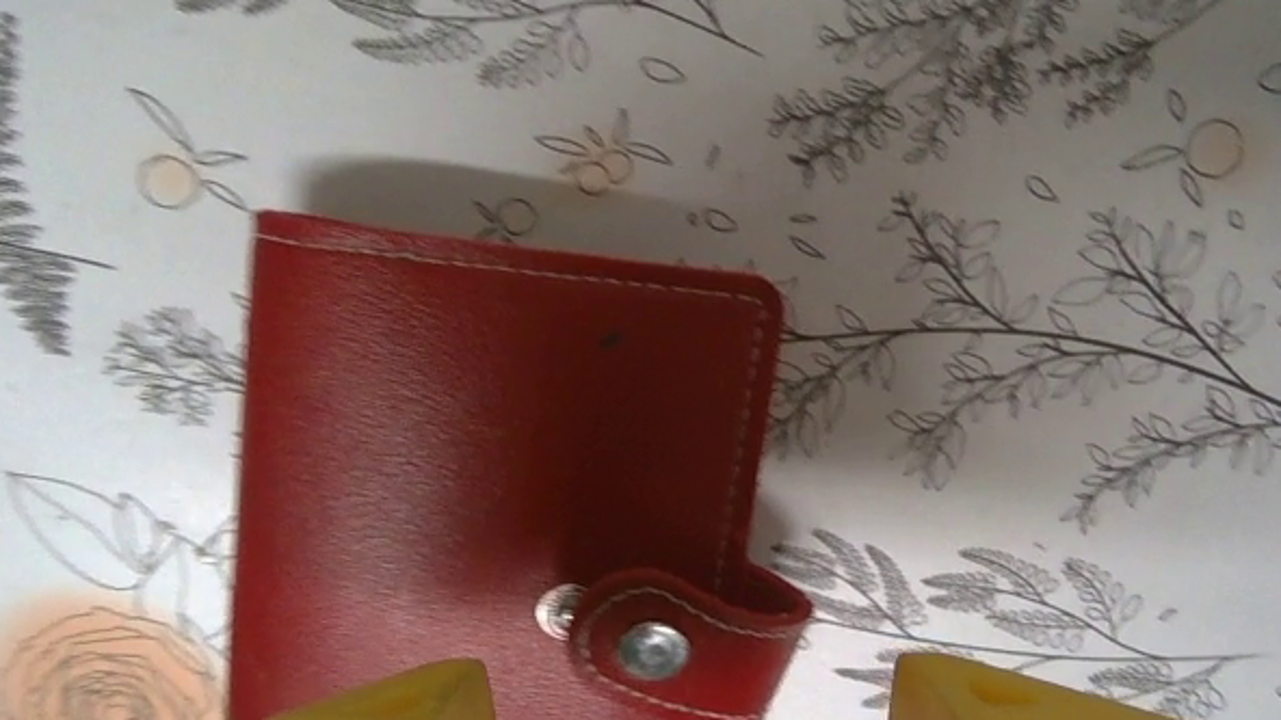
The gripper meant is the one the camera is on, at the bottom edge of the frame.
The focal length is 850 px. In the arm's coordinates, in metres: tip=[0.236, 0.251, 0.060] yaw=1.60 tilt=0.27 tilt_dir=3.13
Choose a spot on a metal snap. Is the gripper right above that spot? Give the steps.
Metal snap: at (656, 654)
Where the gripper would land: (690, 616)
Error right in the image ≈ -0.004 m
Error up in the image ≈ -0.006 m
Image right, in the arm's axes = (cos(yaw), sin(yaw)) = (cos(1.60), sin(1.60)) = (-0.029, 1.000)
Image up, in the arm's axes = (-sin(yaw), cos(yaw)) = (-1.000, -0.029)
Move = error right × image right + error up × image up = -0.004 × (-0.029, 1.000) + (-0.006) × (-1.000, -0.029) = (0.006, -0.004) m
Target = tip + move = (0.236, 0.251) + (0.006, -0.004) = (0.242, 0.247) m
Length of the move = √(0.006² + (-0.004)²) = 0.007 m
Lined up (within 0.02 m)? 0.007 < 0.02, so yes
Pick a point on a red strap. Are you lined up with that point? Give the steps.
Red strap: at (736, 638)
Where the gripper would land: (690, 616)
Error right in the image ≈ 0.007 m
Error up in the image ≈ -0.005 m
Image right, in the arm's axes = (cos(yaw), sin(yaw)) = (cos(1.60), sin(1.60)) = (-0.029, 1.000)
Image up, in the arm's axes = (-sin(yaw), cos(yaw)) = (-1.000, -0.029)
Move = error right × image right + error up × image up = 0.007 × (-0.029, 1.000) + (-0.005) × (-1.000, -0.029) = (0.005, 0.007) m
Target = tip + move = (0.236, 0.251) + (0.005, 0.007) = (0.241, 0.258) m
Length of the move = √(0.005² + 0.007²) = 0.009 m
Lined up (within 0.02 m)? 0.009 < 0.02, so yes
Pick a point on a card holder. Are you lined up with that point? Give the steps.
Card holder: at (507, 437)
Where the gripper would land: (690, 616)
Error right in the image ≈ -0.024 m
Error up in the image ≈ 0.022 m
Image right, in the arm's axes = (cos(yaw), sin(yaw)) = (cos(1.60), sin(1.60)) = (-0.029, 1.000)
Image up, in the arm's axes = (-sin(yaw), cos(yaw)) = (-1.000, -0.029)
Move = error right × image right + error up × image up = -0.024 × (-0.029, 1.000) + 0.022 × (-1.000, -0.029) = (-0.021, -0.025) m
Target = tip + move = (0.236, 0.251) + (-0.021, -0.025) = (0.215, 0.226) m
Length of the move = √((-0.021)² + (-0.025)²) = 0.033 m
Lined up (within 0.02 m)? 0.033 ≥ 0.02, so no
